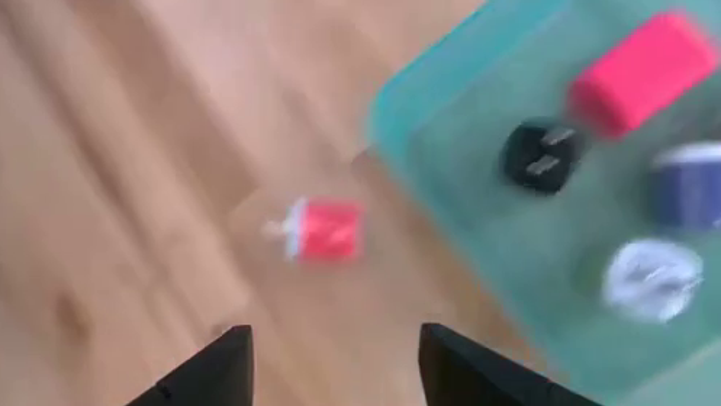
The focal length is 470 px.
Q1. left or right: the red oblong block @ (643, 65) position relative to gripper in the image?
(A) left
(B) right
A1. B

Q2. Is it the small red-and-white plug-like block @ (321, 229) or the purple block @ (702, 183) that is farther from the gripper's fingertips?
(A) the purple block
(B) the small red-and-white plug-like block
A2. A

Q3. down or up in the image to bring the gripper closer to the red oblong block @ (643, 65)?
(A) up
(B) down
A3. A

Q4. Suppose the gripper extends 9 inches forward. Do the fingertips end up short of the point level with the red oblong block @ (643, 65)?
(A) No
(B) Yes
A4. A

